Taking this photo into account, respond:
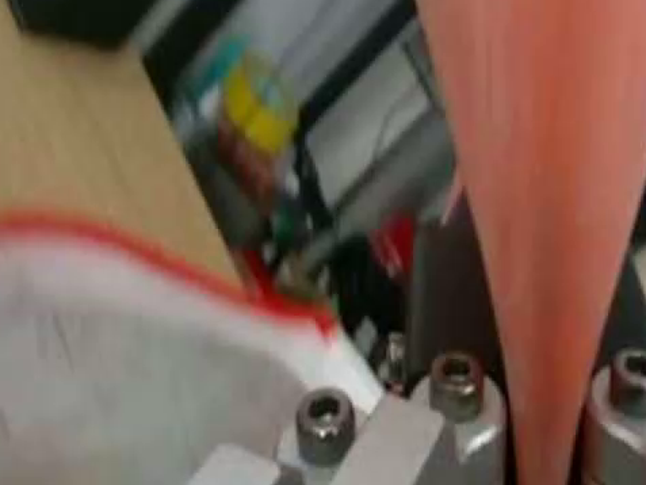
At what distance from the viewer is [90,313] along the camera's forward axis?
276mm

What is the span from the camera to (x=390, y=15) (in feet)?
4.57

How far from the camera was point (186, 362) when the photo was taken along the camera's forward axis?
314 mm

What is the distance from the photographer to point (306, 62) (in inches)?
54.11

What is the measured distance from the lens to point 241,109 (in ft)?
3.49

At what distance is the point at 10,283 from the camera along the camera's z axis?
0.25 meters

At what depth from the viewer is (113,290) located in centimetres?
27.1

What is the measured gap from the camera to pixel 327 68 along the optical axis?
4.748ft

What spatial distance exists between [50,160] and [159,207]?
11.8 cm

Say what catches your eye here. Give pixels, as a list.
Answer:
- cup [569,69]

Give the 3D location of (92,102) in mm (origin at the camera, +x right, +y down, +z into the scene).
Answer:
(-239, -114, 754)

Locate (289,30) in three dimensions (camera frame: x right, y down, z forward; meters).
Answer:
(-0.056, -0.294, 1.227)

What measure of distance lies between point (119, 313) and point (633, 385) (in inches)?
8.95

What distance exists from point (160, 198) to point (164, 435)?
0.44 m
